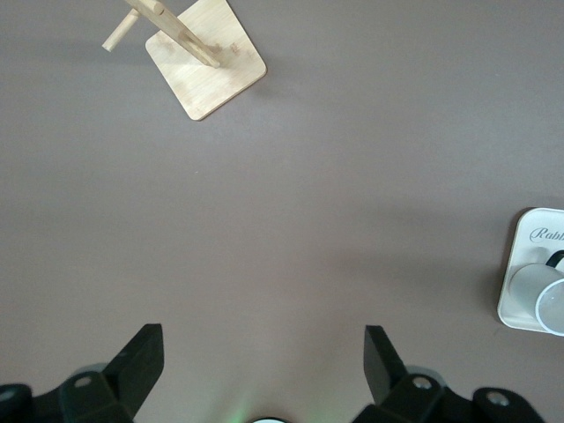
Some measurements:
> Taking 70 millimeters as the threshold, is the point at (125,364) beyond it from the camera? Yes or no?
yes
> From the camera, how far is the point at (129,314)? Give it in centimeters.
Seen from the camera, the point at (129,314) lies at a depth of 69.1 centimeters.
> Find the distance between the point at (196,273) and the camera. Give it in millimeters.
The point at (196,273) has a depth from the camera of 661 millimeters.
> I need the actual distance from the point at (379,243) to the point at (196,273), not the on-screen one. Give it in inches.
Going straight from the point at (379,243) to the point at (196,273) covers 13.8 inches.
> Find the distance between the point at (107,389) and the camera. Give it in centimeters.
The distance from the camera to the point at (107,389) is 10.1 centimeters.
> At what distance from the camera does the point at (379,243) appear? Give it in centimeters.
The depth of the point at (379,243) is 61.7 centimeters.
